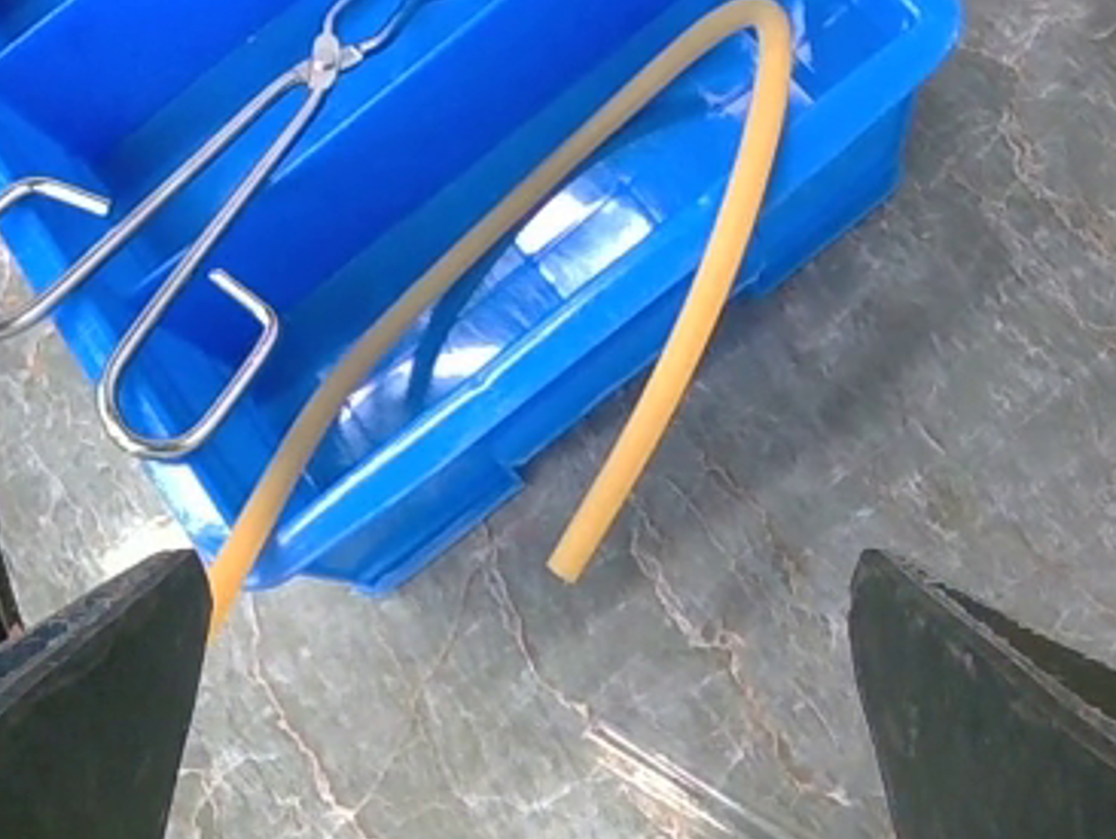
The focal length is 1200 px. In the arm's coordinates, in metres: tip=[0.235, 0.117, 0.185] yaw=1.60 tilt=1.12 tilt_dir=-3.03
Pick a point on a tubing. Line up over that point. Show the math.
Tubing: at (751, 13)
Where the gripper would land: (643, 667)
Offset right in the picture ≈ 0.035 m
Offset up in the picture ≈ 0.150 m
Picture right, in the arm's axes = (cos(yaw), sin(yaw)) = (cos(1.60), sin(1.60)) = (-0.029, 1.000)
Picture up, in the arm's axes = (-sin(yaw), cos(yaw)) = (-1.000, -0.029)
Move = offset right × picture right + offset up × picture up = 0.035 × (-0.029, 1.000) + 0.150 × (-1.000, -0.029) = (-0.151, 0.031) m
Target = tip + move = (0.235, 0.117) + (-0.151, 0.031) = (0.084, 0.148) m
Length of the move = √((-0.151)² + 0.031²) = 0.154 m
Lined up before moving (within 0.02 m)? 0.154 ≥ 0.02, so no
